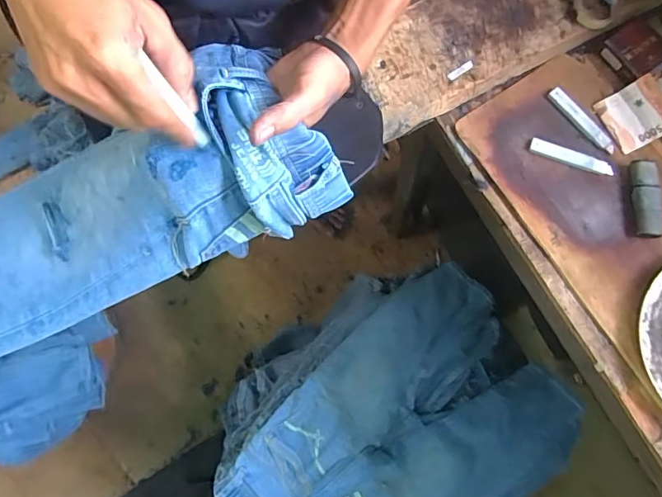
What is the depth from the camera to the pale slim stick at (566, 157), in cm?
49.5
